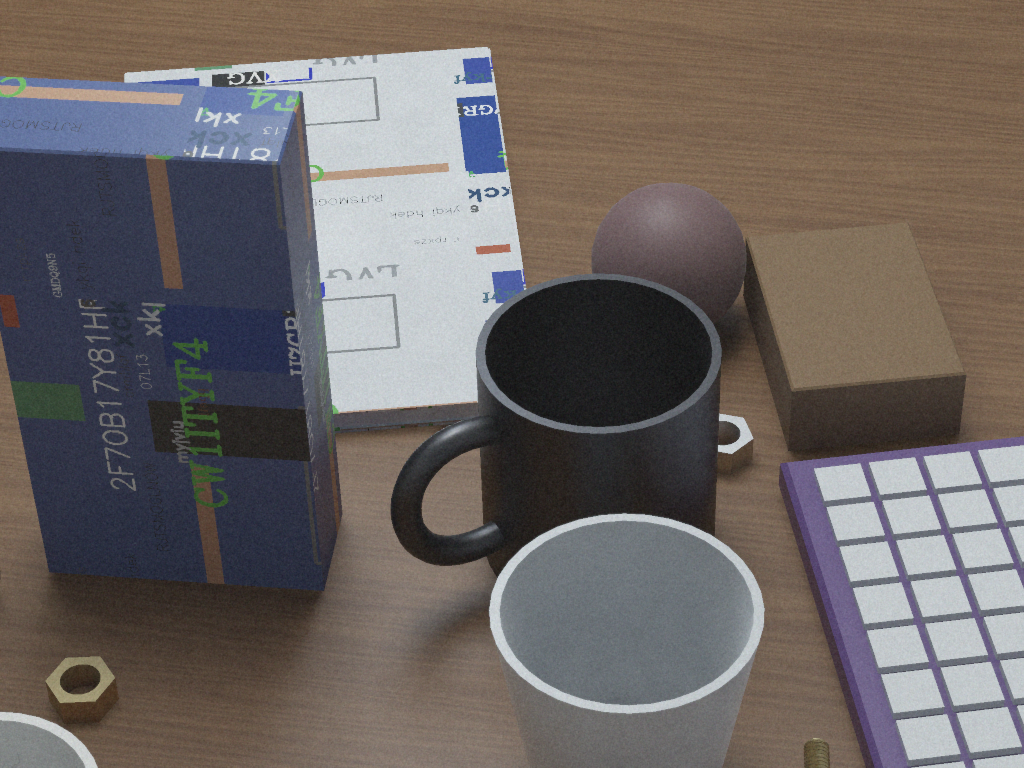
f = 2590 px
Query: Is the box @ 852,337 more than 20 in from where the picture was taken?
Result: Yes.
Query: Is the spot at 464,334 more than 20 in from where the picture was taken?
Result: Yes.
Query: Is the mug @ 578,379 more than 20 in from where the picture was taken?
Result: Yes.
